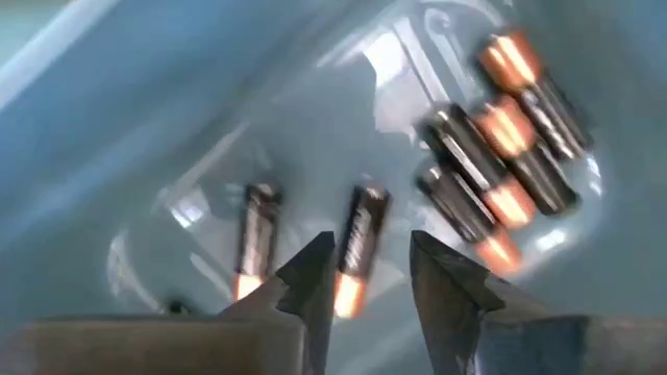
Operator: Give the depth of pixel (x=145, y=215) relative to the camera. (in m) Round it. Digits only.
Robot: 0.12
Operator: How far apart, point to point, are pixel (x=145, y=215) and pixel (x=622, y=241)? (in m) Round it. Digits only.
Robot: 0.17
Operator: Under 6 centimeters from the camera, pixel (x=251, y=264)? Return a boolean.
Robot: false
